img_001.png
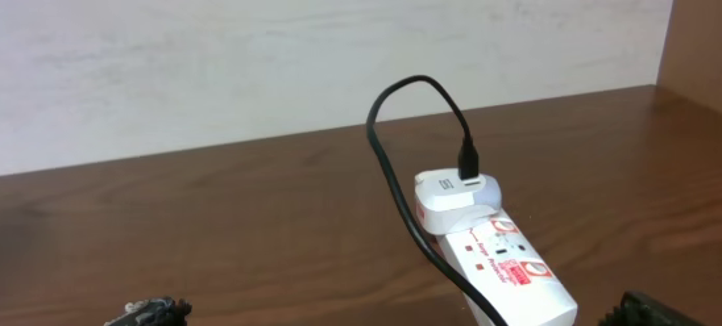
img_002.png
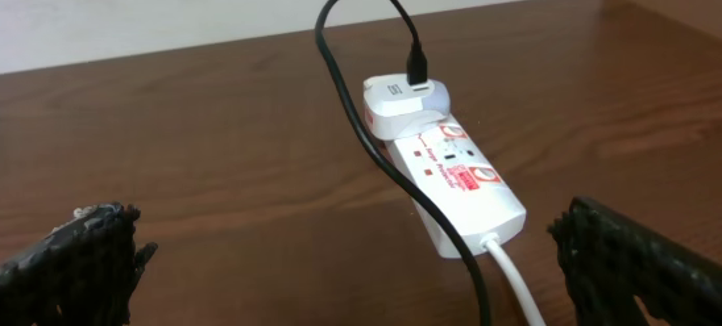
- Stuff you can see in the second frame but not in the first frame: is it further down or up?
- down
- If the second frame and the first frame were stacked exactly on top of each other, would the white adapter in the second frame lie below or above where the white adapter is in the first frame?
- above
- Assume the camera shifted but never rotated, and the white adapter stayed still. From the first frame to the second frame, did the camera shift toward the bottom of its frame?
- yes
